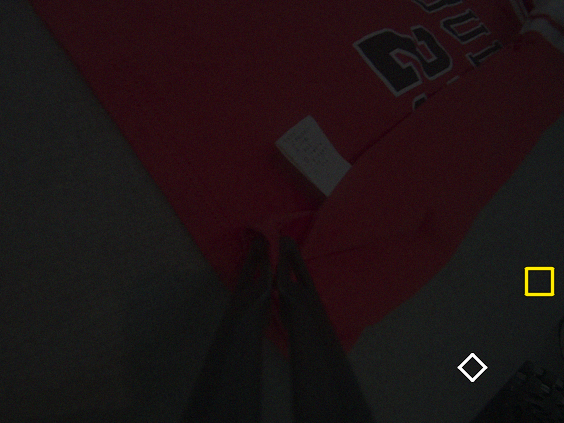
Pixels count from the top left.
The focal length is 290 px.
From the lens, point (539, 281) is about 21.2 centimeters away.
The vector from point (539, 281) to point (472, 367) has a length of 9.4 centimeters.
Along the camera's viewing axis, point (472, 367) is 17.4 centimeters out.
